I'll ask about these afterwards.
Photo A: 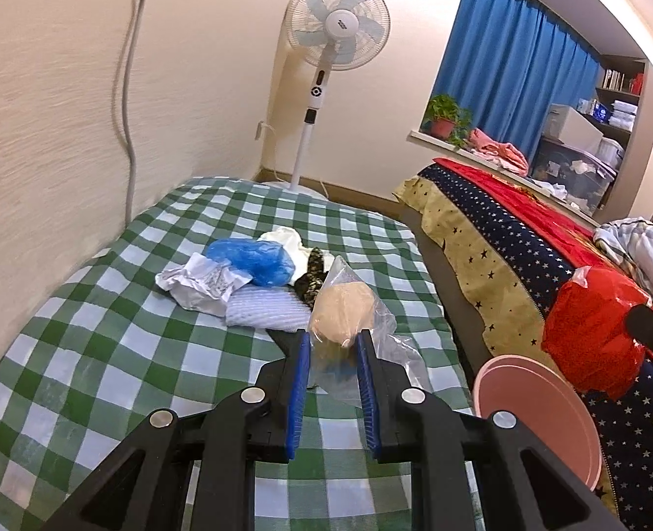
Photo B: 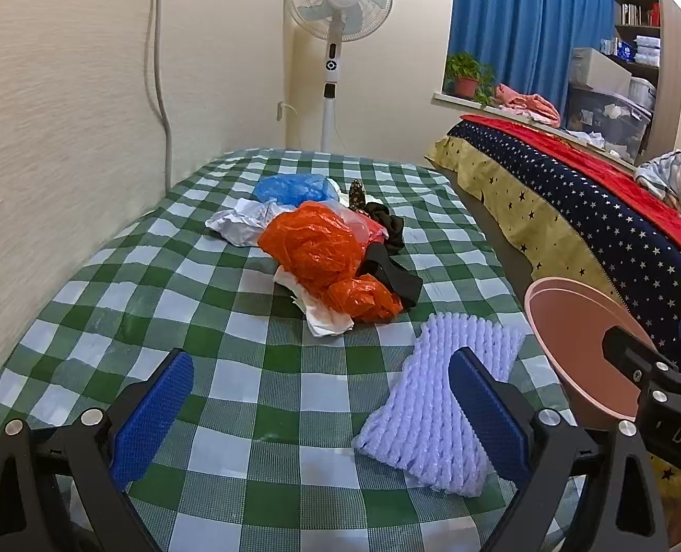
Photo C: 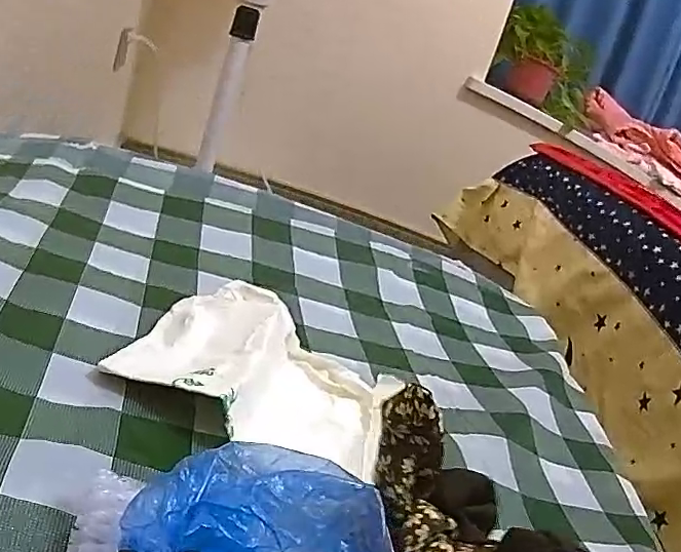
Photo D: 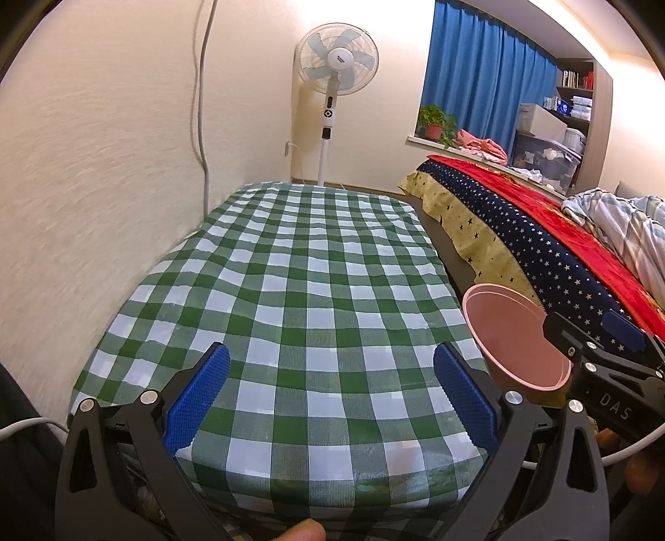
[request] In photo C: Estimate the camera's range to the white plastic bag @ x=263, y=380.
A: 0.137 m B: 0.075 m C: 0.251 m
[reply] C
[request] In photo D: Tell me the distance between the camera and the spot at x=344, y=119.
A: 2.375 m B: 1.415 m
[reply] B
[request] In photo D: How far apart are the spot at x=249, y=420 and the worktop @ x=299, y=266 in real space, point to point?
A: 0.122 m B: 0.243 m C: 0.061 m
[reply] B
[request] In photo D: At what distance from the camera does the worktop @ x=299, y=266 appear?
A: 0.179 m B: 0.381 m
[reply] B
